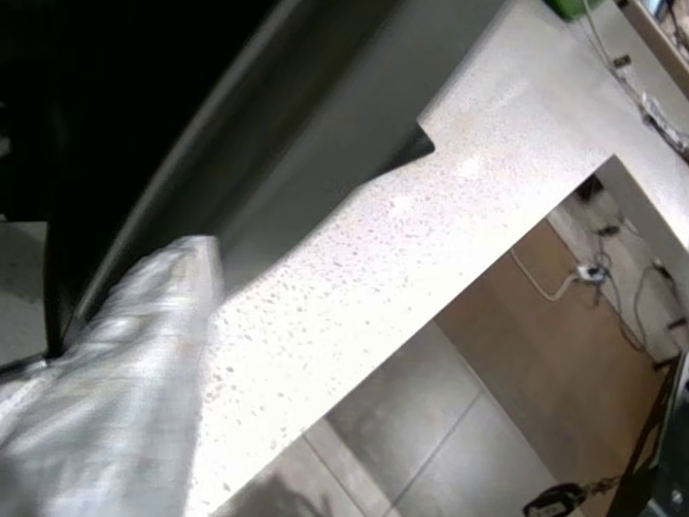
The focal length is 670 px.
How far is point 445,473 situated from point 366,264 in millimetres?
1180

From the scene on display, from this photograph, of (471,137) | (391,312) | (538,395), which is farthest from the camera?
(538,395)

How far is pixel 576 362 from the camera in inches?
76.33

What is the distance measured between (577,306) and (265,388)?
76.68 inches

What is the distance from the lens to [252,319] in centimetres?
31.5

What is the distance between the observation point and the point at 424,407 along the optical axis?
58.91 inches

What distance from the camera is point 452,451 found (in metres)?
1.487

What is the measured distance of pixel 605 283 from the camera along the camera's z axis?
227.2cm

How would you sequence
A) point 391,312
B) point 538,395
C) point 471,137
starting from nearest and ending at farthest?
point 391,312 → point 471,137 → point 538,395

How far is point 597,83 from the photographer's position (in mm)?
858

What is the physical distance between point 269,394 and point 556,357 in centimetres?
172.3

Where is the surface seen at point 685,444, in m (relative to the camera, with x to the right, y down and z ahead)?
(0.323, 0.175, 0.598)

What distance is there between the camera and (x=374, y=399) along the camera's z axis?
141.5 centimetres

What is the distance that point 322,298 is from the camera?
13.74 inches

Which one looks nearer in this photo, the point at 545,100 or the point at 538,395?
the point at 545,100

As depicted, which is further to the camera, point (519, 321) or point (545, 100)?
point (519, 321)

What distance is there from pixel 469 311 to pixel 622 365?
73.0cm

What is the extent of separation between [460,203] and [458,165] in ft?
0.134

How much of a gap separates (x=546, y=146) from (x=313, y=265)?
0.369 m

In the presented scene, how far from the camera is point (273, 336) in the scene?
0.316 metres

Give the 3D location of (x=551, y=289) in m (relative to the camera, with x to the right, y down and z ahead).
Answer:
(0.646, 0.098, 2.031)

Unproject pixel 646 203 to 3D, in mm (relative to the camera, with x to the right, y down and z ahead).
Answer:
(363, -66, 780)
